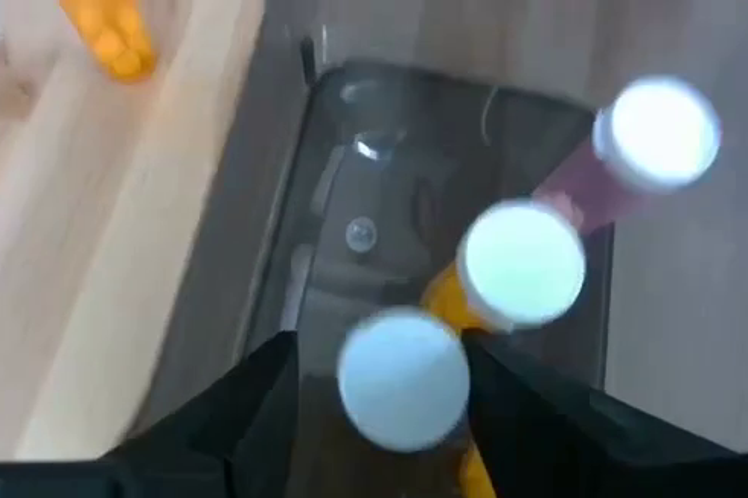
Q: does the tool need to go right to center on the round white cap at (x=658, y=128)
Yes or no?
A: yes
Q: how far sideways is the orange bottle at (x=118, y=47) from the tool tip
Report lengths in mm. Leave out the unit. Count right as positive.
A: -93
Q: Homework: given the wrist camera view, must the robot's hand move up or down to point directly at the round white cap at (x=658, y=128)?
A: up
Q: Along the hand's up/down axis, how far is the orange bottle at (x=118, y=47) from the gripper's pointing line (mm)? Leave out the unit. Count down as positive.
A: -69
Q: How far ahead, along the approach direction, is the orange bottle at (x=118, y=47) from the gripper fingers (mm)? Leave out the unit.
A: 99
